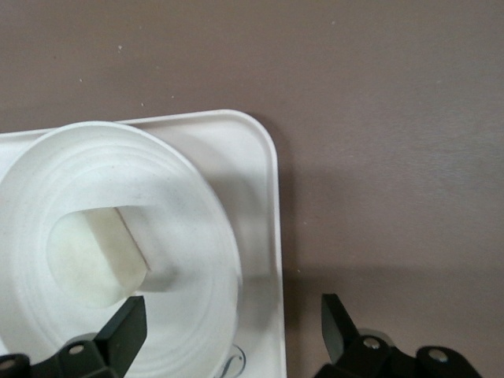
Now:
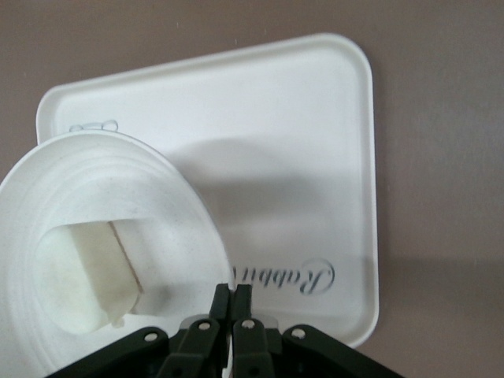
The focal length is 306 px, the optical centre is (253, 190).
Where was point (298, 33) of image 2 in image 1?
[205, 101]
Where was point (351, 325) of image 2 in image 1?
out of view
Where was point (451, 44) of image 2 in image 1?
[354, 126]
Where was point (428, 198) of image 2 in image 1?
[335, 281]
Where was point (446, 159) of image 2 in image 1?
[352, 242]
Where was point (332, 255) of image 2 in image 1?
[241, 339]
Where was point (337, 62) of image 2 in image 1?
[242, 137]
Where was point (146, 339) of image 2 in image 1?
on the gripper
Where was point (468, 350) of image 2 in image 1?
out of view
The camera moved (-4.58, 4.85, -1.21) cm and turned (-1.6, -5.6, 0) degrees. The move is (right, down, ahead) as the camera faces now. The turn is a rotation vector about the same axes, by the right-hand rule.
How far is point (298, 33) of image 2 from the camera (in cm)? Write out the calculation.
In image 1: (205, 101)
Lens distortion: small
Corrected for the turn = (205, 101) rotated by (1.6, 5.6, 0) degrees = (235, 93)
Parallax in x = 235 - 298 = -63 px
Pixels from centre = 235 - 253 = -18 px
Depth = (focal length × move right - pixels from centre × move ahead) / parallax = (306 × (-4.58) - (-18) × (-1.21)) / (-63) = (-1401.48 - 21.78) / (-63) = -1423.26 / (-63) = 22.6 cm
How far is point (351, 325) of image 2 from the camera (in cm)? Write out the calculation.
In image 1: out of view, so can't triangulate
Estimated depth ≈ 22.0 cm
